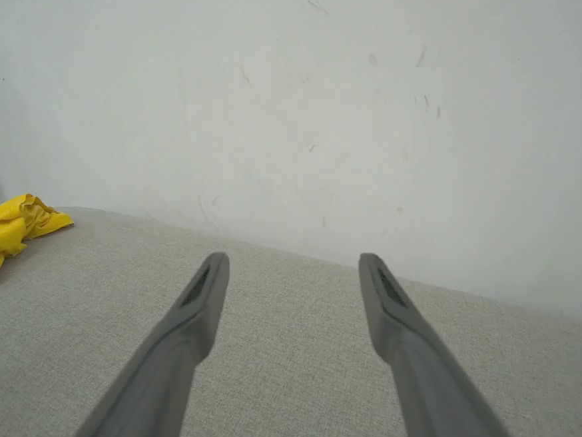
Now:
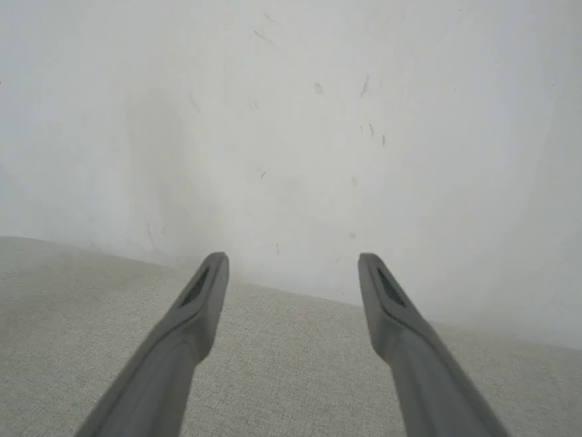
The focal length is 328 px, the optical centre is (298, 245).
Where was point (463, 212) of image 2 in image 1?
[518, 187]
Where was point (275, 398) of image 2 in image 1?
[335, 359]
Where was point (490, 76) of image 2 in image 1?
[558, 44]
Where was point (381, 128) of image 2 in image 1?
[437, 100]
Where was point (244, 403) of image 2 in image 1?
[307, 362]
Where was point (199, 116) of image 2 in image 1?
[250, 89]
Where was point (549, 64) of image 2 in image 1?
out of view
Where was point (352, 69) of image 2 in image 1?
[409, 38]
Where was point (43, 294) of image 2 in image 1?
[115, 259]
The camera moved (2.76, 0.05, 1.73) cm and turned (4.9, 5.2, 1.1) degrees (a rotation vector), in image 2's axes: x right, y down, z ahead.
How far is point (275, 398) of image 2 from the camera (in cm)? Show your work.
In image 1: (335, 359)
Lens distortion: small
Without the rotation = (335, 359) rotated by (-4.9, -5.2, -1.1) degrees = (308, 390)
Disparity in x = 308 − 275 = 33 px
Pixels from centre = 308 − 298 = 10 px
Depth = (focal length × move right − pixels from centre × move ahead) ÷ disparity = (328 × 2.76 − 10 × 1.73) ÷ 33 = (905.28 − 17.3) ÷ 33 = 887.98 ÷ 33 = 26.9 cm
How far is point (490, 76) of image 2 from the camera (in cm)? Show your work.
In image 1: (558, 44)
Lens distortion: too large to triangulate
Depth ≈ 39.5 cm
